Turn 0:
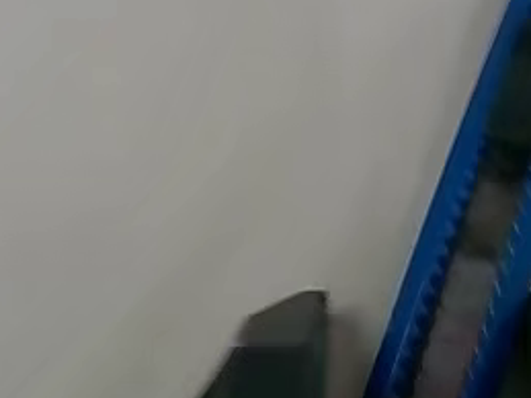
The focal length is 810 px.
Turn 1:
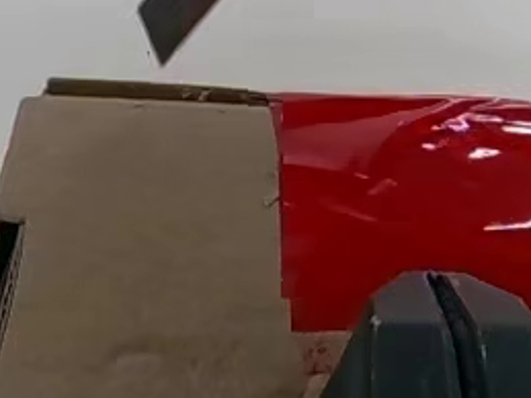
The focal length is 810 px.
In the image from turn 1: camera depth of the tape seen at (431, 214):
117 mm
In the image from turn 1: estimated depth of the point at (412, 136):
129 mm
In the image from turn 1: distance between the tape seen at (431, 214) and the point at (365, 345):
39 mm
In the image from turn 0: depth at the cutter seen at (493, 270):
91 mm
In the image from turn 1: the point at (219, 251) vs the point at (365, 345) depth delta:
27 mm
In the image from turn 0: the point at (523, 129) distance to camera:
97 mm
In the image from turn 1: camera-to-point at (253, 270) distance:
109 mm
